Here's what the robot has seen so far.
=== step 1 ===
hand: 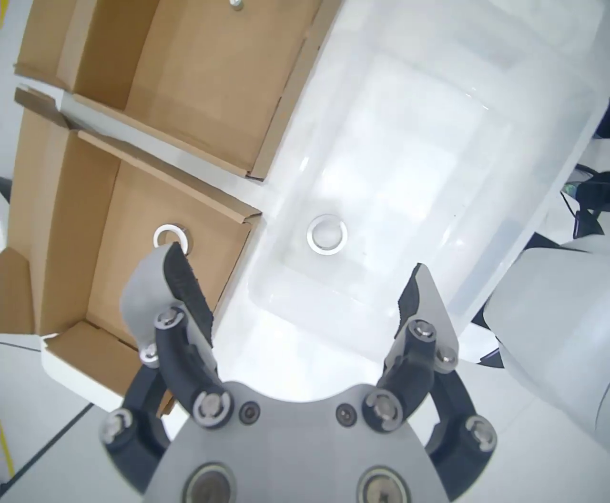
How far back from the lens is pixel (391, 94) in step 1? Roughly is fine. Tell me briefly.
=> Looks like 243 millimetres.
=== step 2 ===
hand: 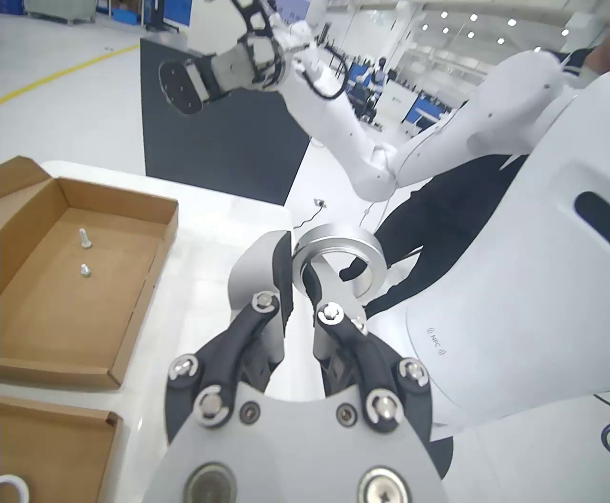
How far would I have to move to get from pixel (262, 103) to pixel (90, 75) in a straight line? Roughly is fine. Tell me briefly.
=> Estimated: 3024 millimetres.
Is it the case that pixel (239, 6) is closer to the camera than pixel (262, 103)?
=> Yes.
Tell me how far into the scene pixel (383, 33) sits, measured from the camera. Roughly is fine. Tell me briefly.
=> Close to 4990 millimetres.
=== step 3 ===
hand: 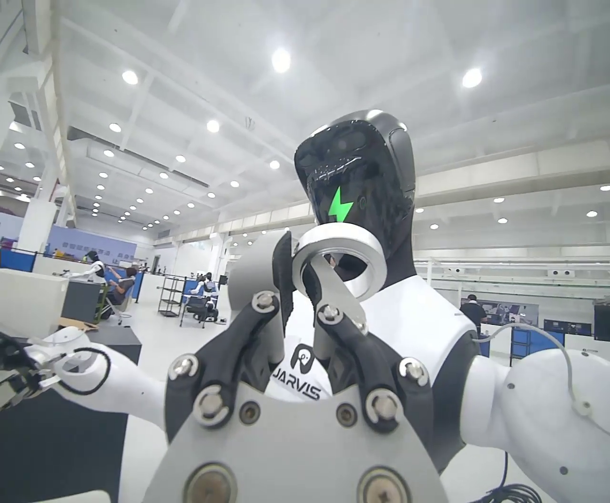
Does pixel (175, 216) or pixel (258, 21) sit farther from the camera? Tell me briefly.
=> Pixel (175, 216).
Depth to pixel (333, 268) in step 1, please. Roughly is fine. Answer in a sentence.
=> The camera is 295 millimetres from pixel (333, 268) in step 1.
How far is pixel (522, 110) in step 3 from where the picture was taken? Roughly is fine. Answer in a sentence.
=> It's 3447 millimetres away.
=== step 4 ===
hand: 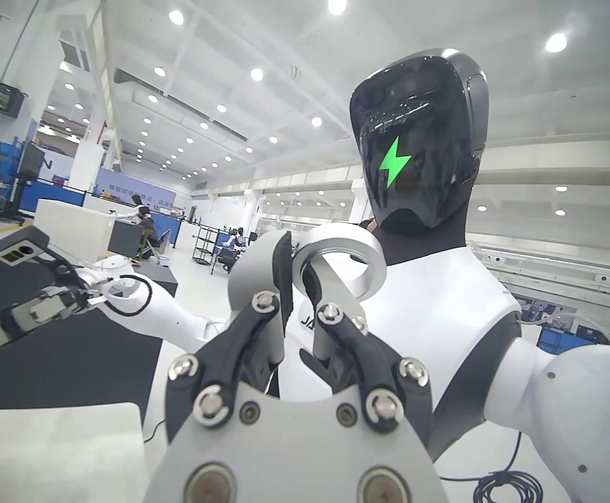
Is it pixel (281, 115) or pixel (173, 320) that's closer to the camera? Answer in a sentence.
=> It looks like pixel (173, 320) is nearer.
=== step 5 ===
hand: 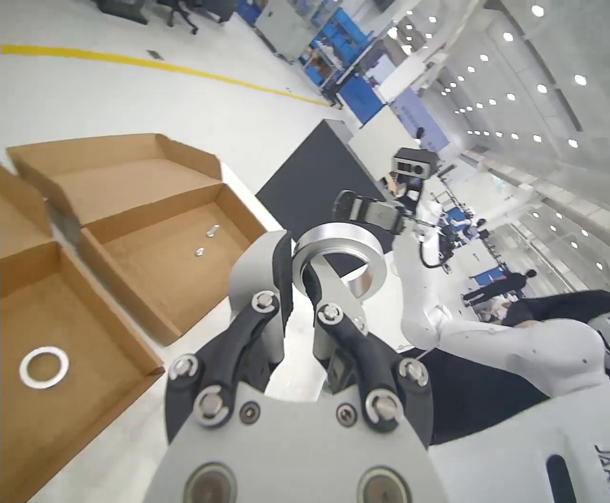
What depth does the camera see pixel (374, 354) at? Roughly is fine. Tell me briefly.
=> Maybe 74 millimetres.
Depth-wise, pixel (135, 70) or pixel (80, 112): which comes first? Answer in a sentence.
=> Pixel (80, 112) is nearer the lens.
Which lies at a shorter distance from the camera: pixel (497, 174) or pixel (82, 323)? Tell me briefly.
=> Pixel (82, 323), I think.
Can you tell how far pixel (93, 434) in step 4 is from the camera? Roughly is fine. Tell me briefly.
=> Roughly 449 millimetres.
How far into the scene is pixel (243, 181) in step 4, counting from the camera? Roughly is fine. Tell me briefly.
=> Roughly 7949 millimetres.
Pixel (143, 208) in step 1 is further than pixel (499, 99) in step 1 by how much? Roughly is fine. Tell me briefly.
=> Roughly 73 millimetres.
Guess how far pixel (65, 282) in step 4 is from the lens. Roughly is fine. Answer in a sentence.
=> It's about 357 millimetres away.
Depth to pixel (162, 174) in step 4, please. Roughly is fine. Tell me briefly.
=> Approximately 7179 millimetres.
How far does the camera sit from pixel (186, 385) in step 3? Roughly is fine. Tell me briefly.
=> Estimated at 64 millimetres.
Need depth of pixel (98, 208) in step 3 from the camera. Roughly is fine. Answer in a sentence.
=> The camera is 6835 millimetres from pixel (98, 208) in step 3.
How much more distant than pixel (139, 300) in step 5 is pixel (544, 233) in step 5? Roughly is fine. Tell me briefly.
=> About 4623 millimetres.
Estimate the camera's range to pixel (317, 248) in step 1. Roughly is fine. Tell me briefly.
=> Roughly 279 millimetres.
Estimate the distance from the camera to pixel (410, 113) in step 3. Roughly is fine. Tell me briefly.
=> About 3895 millimetres.
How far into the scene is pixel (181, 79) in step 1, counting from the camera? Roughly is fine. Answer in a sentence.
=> I'd estimate 261 millimetres.
